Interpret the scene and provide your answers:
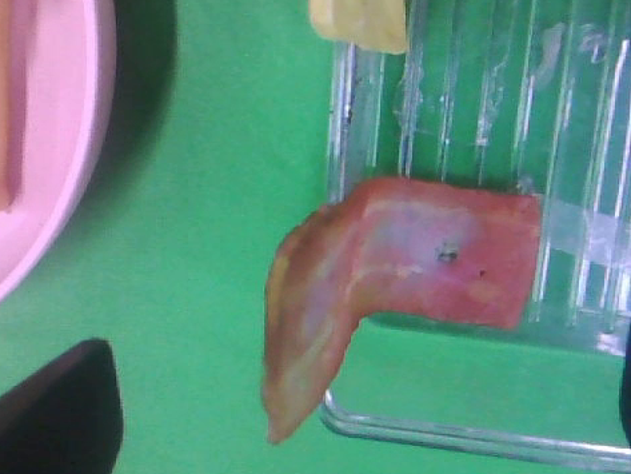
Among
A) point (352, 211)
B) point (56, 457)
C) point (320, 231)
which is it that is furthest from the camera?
point (352, 211)

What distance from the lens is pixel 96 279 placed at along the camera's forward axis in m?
0.229

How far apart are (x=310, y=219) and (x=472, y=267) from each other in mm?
79

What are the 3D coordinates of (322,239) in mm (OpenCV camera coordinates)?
(1, 1, 141)

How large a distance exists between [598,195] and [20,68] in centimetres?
17.5

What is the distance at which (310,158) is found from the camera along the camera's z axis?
206 mm

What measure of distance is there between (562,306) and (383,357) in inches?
2.33

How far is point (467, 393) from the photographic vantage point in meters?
0.219

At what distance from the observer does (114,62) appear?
190 mm

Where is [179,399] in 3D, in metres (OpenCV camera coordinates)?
(-0.046, 0.056, 0.237)

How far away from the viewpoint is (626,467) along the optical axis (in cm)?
16.5

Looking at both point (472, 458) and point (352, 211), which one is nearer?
point (352, 211)

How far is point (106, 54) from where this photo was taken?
182 mm

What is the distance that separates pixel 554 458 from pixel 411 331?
62 millimetres

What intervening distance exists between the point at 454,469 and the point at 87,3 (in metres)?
0.181

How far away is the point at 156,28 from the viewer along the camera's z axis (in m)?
0.203

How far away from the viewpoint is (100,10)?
0.175 m

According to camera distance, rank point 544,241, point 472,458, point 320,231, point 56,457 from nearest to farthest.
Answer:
point 56,457 → point 320,231 → point 544,241 → point 472,458

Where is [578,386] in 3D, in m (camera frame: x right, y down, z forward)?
(0.084, 0.048, 0.212)

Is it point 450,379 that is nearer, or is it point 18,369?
point 450,379

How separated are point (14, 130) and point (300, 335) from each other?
12.4 cm

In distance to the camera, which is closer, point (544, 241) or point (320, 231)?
point (320, 231)

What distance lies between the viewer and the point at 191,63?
20.4 centimetres
